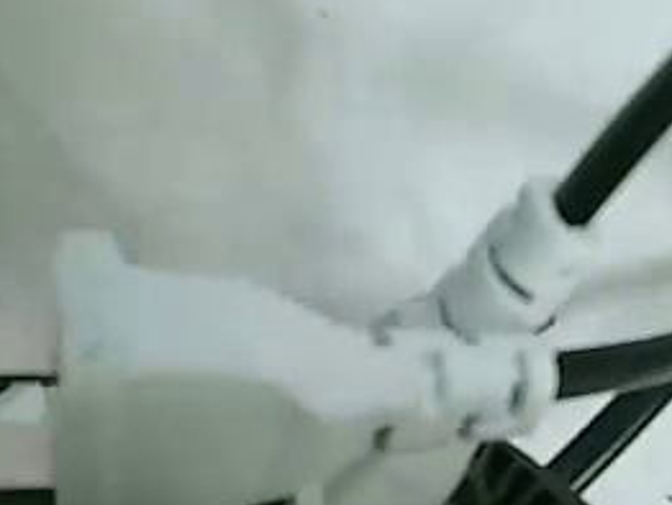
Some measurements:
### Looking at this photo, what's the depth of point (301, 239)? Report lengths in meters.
0.139

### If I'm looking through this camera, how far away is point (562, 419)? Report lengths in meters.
0.152

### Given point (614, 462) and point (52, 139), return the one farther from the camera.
point (614, 462)

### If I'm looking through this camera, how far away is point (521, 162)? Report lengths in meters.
0.133

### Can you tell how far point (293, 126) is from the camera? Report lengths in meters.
0.131

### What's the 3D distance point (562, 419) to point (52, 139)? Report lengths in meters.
0.073

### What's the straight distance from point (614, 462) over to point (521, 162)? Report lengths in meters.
0.049

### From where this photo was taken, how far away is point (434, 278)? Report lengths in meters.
0.141

